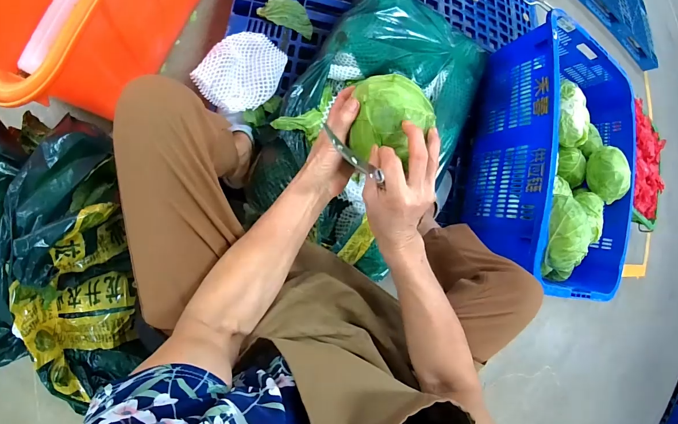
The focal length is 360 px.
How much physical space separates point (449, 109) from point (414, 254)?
53.4cm

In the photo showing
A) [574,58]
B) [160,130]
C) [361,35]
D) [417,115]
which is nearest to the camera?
[160,130]

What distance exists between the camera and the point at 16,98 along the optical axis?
26.9cm

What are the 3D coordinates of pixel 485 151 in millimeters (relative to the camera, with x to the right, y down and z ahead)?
(413, -161, 921)

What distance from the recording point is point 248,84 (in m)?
0.73

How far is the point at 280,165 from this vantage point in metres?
0.71

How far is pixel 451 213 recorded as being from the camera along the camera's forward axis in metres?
1.00

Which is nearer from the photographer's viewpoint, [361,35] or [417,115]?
[417,115]

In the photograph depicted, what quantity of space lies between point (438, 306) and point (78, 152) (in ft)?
1.77

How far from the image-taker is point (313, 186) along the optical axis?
435 millimetres

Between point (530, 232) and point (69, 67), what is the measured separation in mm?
888

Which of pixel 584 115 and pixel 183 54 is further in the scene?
pixel 183 54

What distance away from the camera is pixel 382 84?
40.2cm

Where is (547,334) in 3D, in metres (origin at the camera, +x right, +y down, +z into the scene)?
(0.998, 0.567, 1.379)

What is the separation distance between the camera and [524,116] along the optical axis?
772mm

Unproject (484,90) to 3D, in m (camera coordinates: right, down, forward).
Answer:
(0.455, -0.357, 0.968)

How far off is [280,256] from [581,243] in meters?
0.61

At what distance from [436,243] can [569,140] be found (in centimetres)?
50.3

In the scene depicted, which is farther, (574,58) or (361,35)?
(574,58)

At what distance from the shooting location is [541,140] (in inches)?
27.58

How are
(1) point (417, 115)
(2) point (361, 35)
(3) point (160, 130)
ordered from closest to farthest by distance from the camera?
(3) point (160, 130), (1) point (417, 115), (2) point (361, 35)

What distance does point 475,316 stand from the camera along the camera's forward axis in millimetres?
492

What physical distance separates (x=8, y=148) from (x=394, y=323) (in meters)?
0.70
